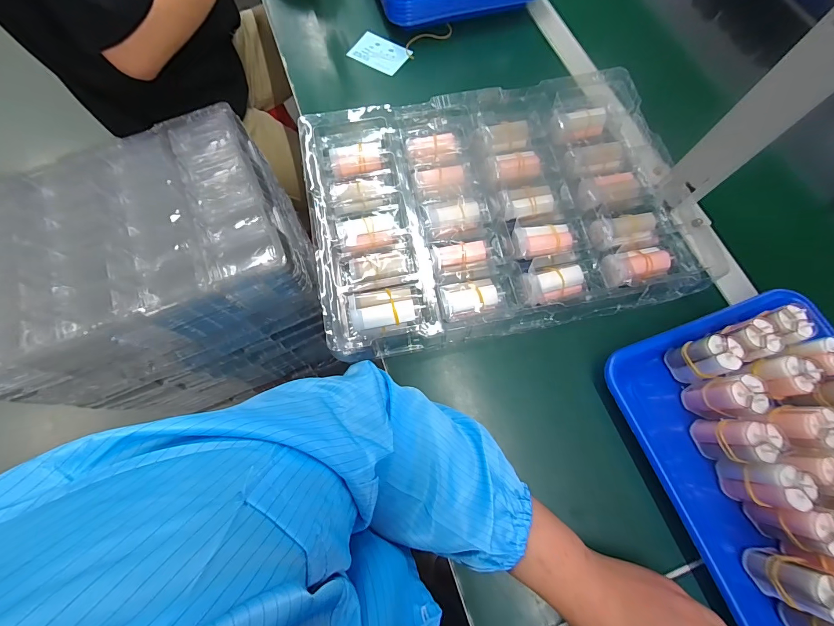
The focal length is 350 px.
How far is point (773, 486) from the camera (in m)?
0.295
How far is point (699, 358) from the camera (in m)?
0.331
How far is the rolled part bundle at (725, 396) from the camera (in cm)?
33.5
